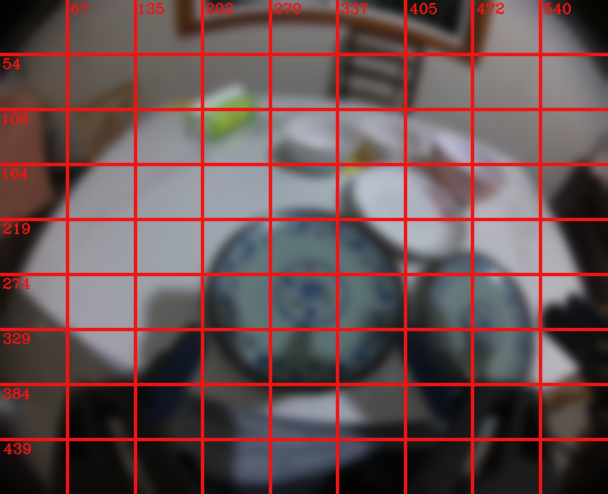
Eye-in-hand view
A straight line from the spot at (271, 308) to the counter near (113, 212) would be 323 mm long.
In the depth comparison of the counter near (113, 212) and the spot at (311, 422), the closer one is the spot at (311, 422).
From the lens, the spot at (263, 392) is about 183 mm away.
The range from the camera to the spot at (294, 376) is 179 mm.
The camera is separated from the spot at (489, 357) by 191 mm.
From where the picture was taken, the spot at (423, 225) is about 294 mm away.
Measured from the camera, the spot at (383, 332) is 202 mm away.
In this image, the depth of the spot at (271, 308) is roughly 222 mm.
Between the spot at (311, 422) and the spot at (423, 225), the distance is 286 mm.
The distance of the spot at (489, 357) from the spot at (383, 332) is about 152 mm.
